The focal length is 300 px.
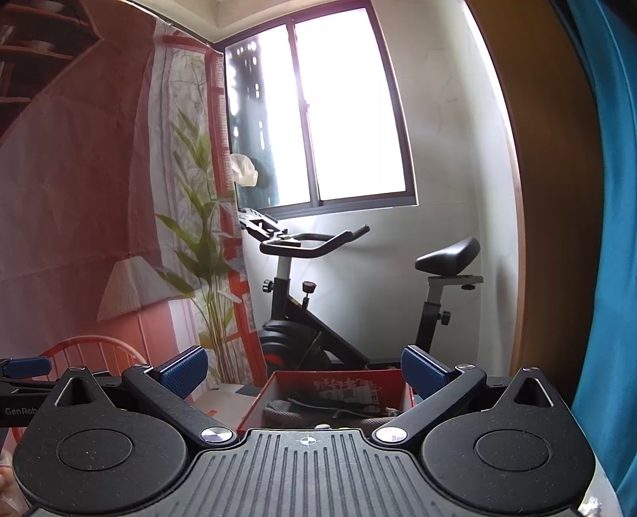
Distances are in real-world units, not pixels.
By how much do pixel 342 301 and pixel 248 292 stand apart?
0.501m

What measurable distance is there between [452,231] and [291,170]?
885 mm

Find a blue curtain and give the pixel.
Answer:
[613,239]

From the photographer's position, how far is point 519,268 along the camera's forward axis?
0.608 metres

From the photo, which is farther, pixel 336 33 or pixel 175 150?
pixel 336 33

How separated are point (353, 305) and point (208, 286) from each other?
73.0cm

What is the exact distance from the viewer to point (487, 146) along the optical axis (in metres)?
0.787

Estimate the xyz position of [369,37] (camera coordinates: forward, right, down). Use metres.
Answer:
(1.183, 0.338, -1.301)

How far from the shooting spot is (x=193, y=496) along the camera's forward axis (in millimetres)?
41

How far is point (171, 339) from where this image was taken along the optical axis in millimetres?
712

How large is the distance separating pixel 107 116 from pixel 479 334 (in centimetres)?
156.5

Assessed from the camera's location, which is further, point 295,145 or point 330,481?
point 295,145

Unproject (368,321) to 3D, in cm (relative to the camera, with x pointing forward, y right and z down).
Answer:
(135.8, 28.8, 20.2)

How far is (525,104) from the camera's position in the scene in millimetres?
468

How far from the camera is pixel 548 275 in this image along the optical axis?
1.772 feet

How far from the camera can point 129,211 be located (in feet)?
1.951

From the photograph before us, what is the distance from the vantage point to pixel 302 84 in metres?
1.354

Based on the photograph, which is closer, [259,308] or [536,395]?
[536,395]
